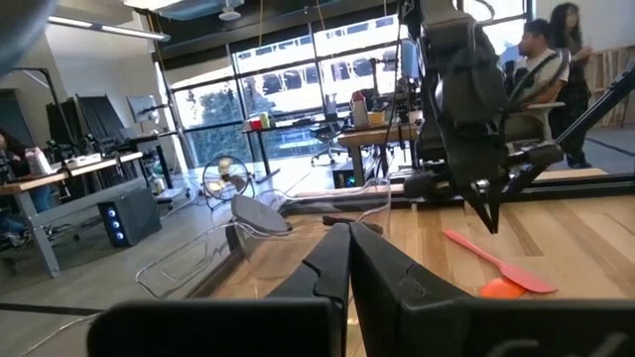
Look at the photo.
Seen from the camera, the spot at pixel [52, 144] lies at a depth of 10 feet.
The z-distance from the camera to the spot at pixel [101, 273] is 9 feet.
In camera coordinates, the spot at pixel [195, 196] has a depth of 14 feet.
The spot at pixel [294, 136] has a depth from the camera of 15 feet.
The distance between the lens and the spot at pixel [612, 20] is 11 feet.
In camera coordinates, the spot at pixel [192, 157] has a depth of 17 feet.
